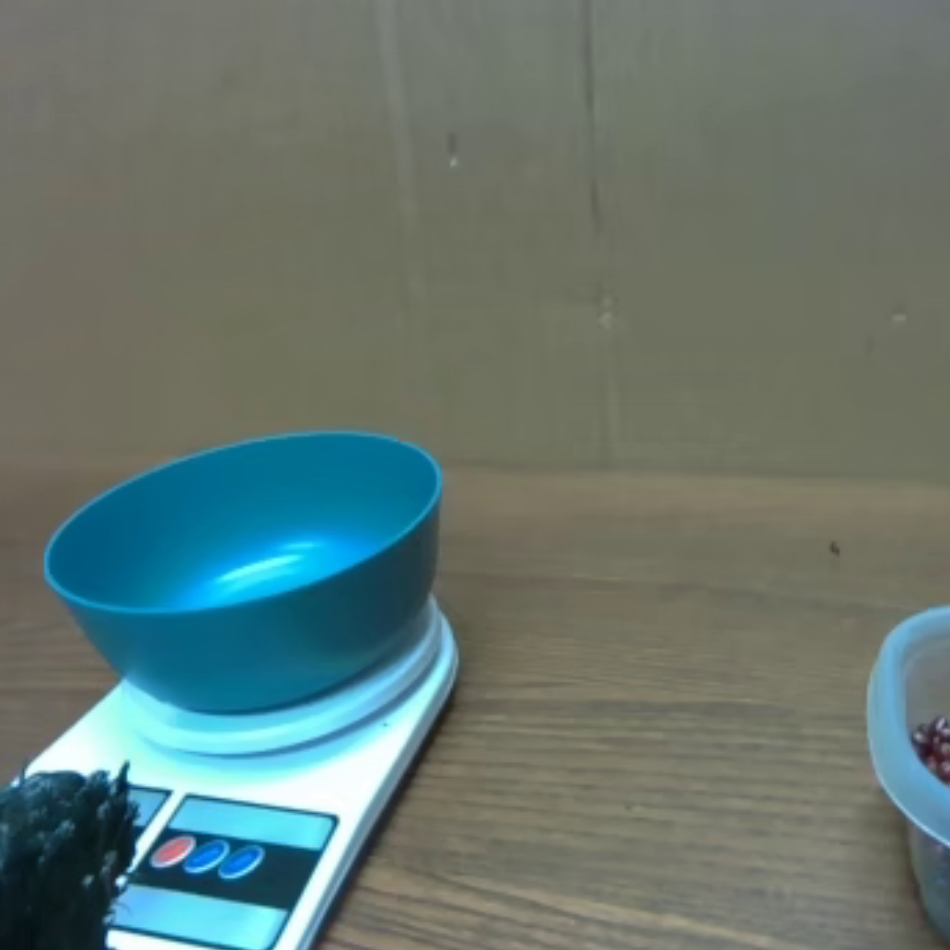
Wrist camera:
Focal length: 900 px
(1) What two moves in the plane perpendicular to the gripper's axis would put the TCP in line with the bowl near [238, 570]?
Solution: 16.9 cm left, 15.3 cm down
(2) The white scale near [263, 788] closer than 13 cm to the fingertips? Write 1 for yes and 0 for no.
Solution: 0
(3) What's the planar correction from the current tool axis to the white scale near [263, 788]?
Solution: 11.8 cm left, 17.5 cm down
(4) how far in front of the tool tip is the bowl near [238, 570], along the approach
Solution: 32.4 cm
